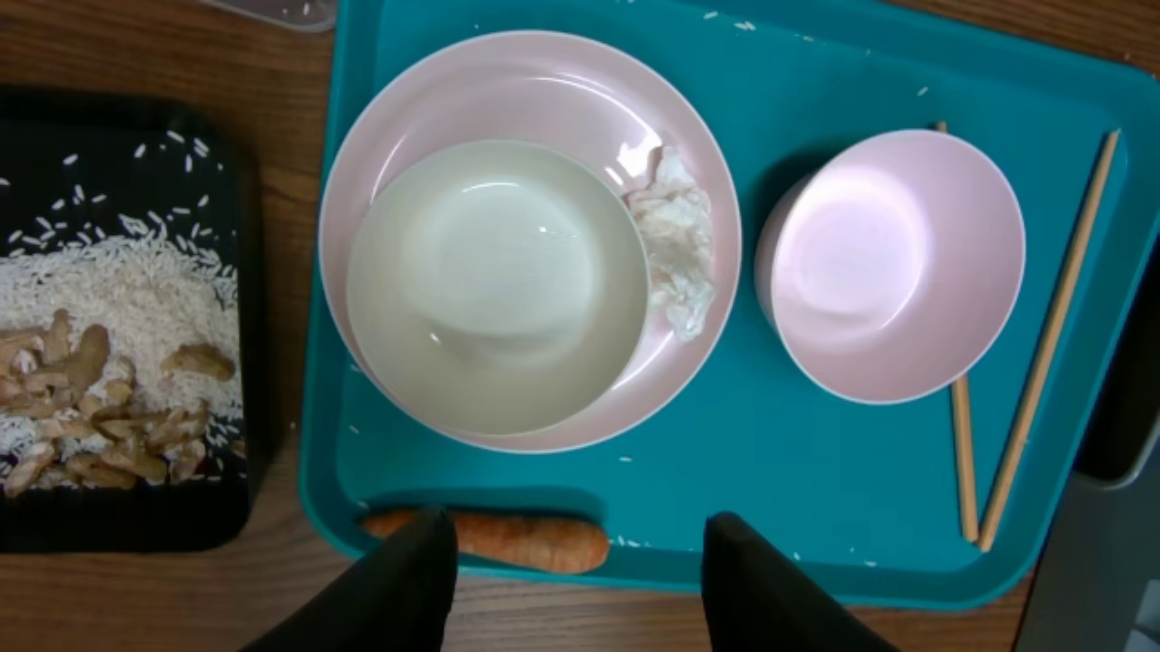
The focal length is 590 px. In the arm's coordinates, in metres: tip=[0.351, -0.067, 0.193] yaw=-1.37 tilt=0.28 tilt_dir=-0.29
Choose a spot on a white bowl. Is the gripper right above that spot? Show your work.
White bowl: pixel (497, 272)
Going straight down, the gripper lands at: (525, 315)
Error right in the image ≈ -0.012 m
Error up in the image ≈ 0.021 m
Image right, in the arm's axes = (cos(yaw), sin(yaw)) = (cos(-1.37), sin(-1.37)) = (0.199, -0.980)
Image up, in the arm's axes = (-sin(yaw), cos(yaw)) = (0.980, 0.199)
Move = error right × image right + error up × image up = -0.012 × (0.199, -0.980) + 0.021 × (0.980, 0.199) = (0.018, 0.016) m
New position = tip + move = (0.351, -0.067) + (0.018, 0.016) = (0.369, -0.051) m
Length of the move = √(0.018² + 0.016²) = 0.024 m
Lined up (within 0.02 m)? 0.024 ≥ 0.02, so no
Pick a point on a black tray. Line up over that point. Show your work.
Black tray: pixel (58, 124)
Going straight down, the gripper lands at: (525, 315)
Error right in the image ≈ -0.194 m
Error up in the image ≈ 0.085 m
Image right, in the arm's axes = (cos(yaw), sin(yaw)) = (cos(-1.37), sin(-1.37)) = (0.199, -0.980)
Image up, in the arm's axes = (-sin(yaw), cos(yaw)) = (0.980, 0.199)
Move = error right × image right + error up × image up = -0.194 × (0.199, -0.980) + 0.085 × (0.980, 0.199) = (0.045, 0.207) m
New position = tip + move = (0.351, -0.067) + (0.045, 0.207) = (0.396, 0.140) m
Length of the move = √(0.045² + 0.207²) = 0.212 m
Already lined up (within 0.02 m)? 0.212 ≥ 0.02, so no
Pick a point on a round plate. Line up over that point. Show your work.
Round plate: pixel (541, 87)
Going straight down, the gripper lands at: (525, 315)
Error right in the image ≈ 0.008 m
Error up in the image ≈ 0.103 m
Image right, in the arm's axes = (cos(yaw), sin(yaw)) = (cos(-1.37), sin(-1.37)) = (0.199, -0.980)
Image up, in the arm's axes = (-sin(yaw), cos(yaw)) = (0.980, 0.199)
Move = error right × image right + error up × image up = 0.008 × (0.199, -0.980) + 0.103 × (0.980, 0.199) = (0.103, 0.013) m
New position = tip + move = (0.351, -0.067) + (0.103, 0.013) = (0.454, -0.054) m
Length of the move = √(0.103² + 0.013²) = 0.104 m
Already lined up (within 0.02 m)? 0.104 ≥ 0.02, so no
